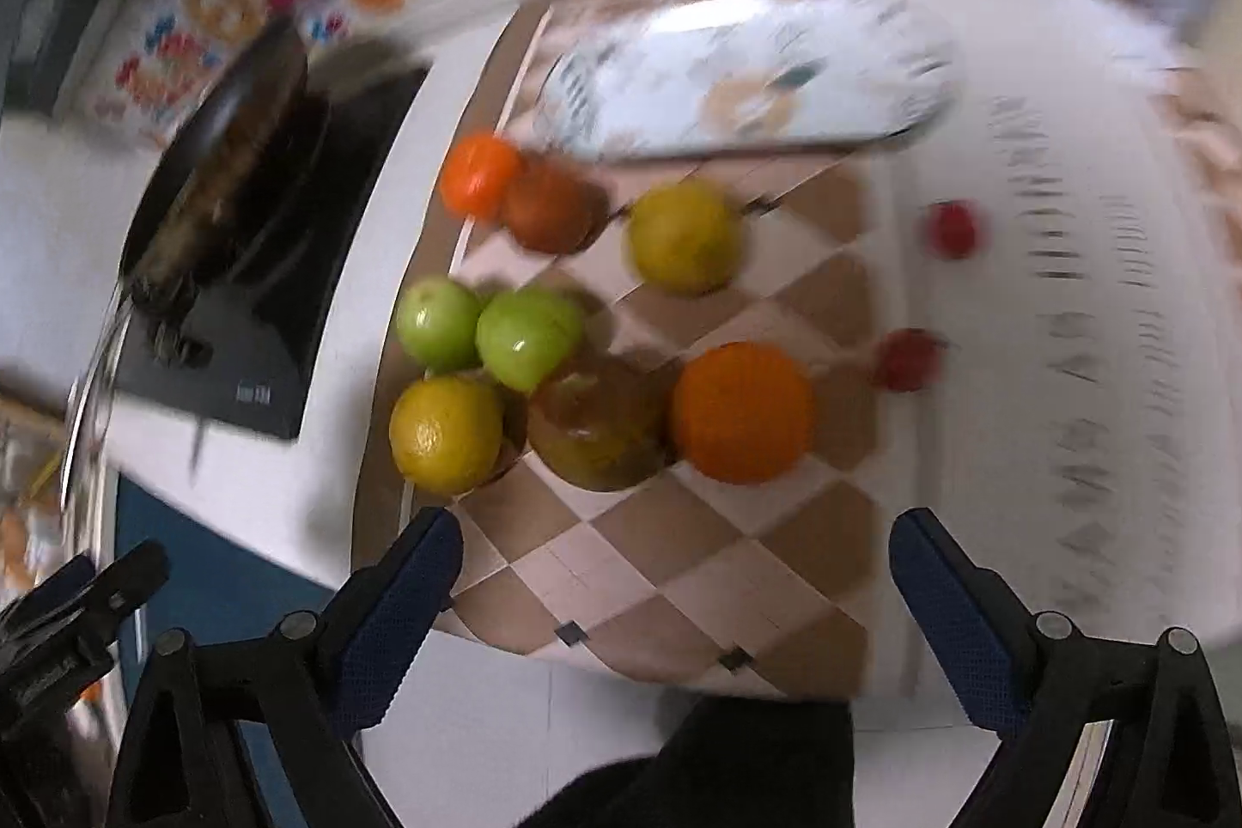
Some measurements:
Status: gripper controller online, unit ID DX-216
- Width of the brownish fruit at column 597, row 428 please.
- about 0.059 m
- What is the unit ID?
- The unit ID is DX-216.
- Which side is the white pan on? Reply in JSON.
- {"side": "left", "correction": "the pan is dark, not white"}
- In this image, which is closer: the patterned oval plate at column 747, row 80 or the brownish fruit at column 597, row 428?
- the brownish fruit
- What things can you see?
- I can see assorted round fruits, two small red items, a patterned tray, a dark pan on a black cooktop, a checkered mat and black and blue gripper fingers.
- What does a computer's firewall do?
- A firewall filters network traffic, blocking connections that its rules do not allow.
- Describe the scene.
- The view looks down past two gripper fingers at a table covered with a diamond-checkered mat and a pale printed sheet. Several round fruits sit in a loose group, with a patterned tray beyond them. A dark pan rests on a black cooktop to the left, and parts of the image are blurred.
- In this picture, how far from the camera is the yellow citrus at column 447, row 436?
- about 0.230 m
